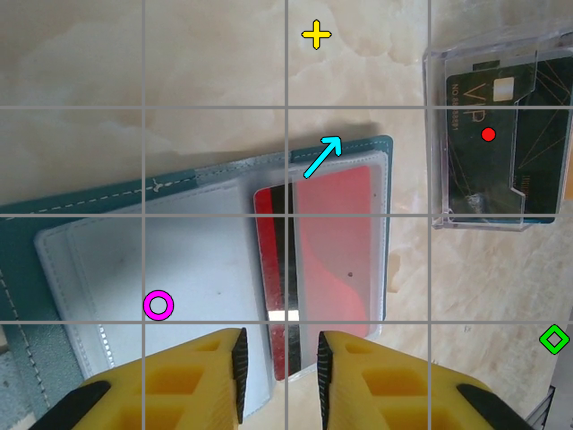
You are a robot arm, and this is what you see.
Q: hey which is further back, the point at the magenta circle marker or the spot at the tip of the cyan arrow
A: The spot at the tip of the cyan arrow.
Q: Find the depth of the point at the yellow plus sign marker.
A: 5.4 in.
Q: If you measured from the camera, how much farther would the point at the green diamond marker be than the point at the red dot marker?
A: 14.3 in.
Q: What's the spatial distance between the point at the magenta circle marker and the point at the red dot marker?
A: 7.2 in.
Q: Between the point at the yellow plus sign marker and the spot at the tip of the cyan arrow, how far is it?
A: 1.7 in.
